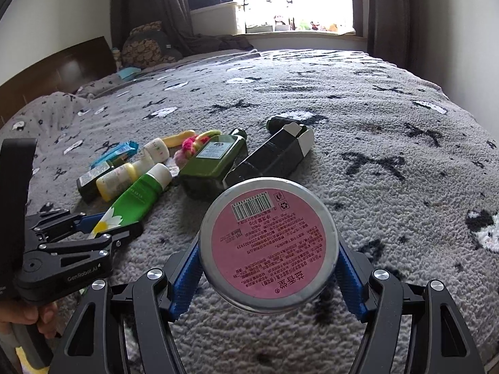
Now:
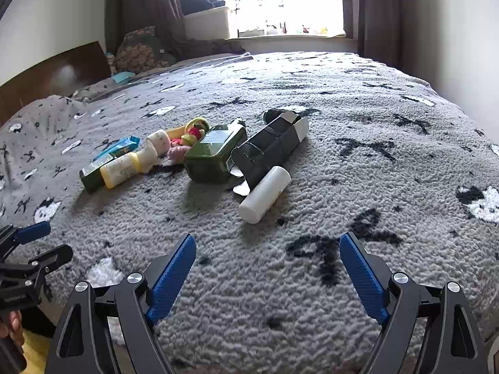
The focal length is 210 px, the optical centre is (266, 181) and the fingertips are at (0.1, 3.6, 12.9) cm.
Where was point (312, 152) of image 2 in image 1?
[316, 169]
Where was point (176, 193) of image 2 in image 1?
[172, 210]
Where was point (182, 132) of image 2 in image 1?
[180, 141]
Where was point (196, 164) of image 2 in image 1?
[192, 181]
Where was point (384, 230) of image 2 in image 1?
[386, 266]
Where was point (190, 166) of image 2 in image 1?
[186, 183]
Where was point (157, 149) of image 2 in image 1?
[154, 160]
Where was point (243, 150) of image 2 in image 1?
[240, 173]
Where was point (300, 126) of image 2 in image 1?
[305, 139]
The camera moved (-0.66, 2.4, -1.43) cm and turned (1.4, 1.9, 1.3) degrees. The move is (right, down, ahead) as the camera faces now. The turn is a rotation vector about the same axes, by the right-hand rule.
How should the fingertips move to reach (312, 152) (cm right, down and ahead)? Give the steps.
Same point in image 1: (316, 169)
Lens distortion: small
Without the rotation = (316, 169) rotated by (-1.4, -1.9, -1.3) degrees = (308, 173)
Disparity in y = 173 - 152 = 21 px
Pixels from centre = 173 - 181 = -8 px
Depth = (focal length * move down - pixels from centre * move ahead) / disparity = (210 * 2.4 - (-8) * (-1.43)) / 21 = (504 - 11.44) / 21 = 492.56 / 21 = 23.5 cm
Right of the camera: about 5.3 cm
Down from the camera: about -3.3 cm
From the fingertips = (right, down, depth) - fingertips = (5.3, -3.3, 23.5) - (0.1, 3.6, 12.9) = (5.2, -6.9, 10.6) cm
Between the fingers? no
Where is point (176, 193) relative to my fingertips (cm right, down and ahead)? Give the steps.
Same point in image 1: (172, 210)
Lens distortion: too large to triangulate
Estimated depth: about 20.3 cm
Right of the camera: about -9.3 cm
Down from the camera: about 1.2 cm
From the fingertips = (right, down, depth) - fingertips = (-9.3, 1.2, 20.3) - (0.1, 3.6, 12.9) = (-9.4, -2.4, 7.4) cm
Between the fingers? no
